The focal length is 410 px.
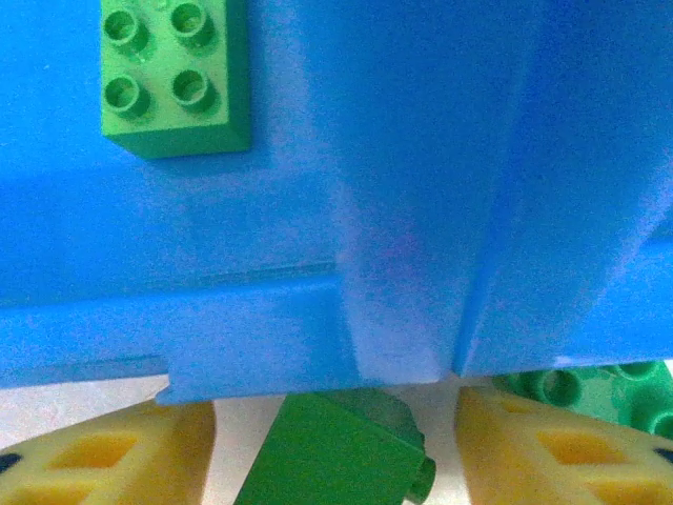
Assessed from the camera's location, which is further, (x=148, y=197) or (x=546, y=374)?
(x=148, y=197)

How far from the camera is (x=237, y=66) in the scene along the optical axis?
10.2 cm

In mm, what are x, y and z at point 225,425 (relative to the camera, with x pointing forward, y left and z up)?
(111, 28, -46)

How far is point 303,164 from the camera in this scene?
4.35 inches

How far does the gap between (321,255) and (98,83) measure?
0.083 metres

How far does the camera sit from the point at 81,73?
0.394 feet

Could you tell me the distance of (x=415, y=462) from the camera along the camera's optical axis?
78 millimetres

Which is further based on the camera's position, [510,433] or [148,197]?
[148,197]

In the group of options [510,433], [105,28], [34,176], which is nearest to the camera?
[510,433]

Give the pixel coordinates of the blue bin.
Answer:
(410, 231)

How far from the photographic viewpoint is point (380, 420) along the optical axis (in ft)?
0.271

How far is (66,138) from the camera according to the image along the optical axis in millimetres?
119

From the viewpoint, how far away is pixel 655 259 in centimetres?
5.0

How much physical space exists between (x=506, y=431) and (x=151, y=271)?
9.3 cm

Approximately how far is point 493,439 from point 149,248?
9.5cm

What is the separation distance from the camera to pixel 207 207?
0.370 ft

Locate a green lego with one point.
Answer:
(321, 447)

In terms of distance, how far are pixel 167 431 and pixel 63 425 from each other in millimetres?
68

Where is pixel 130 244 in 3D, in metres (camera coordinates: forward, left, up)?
(0.114, 0.056, 0.003)
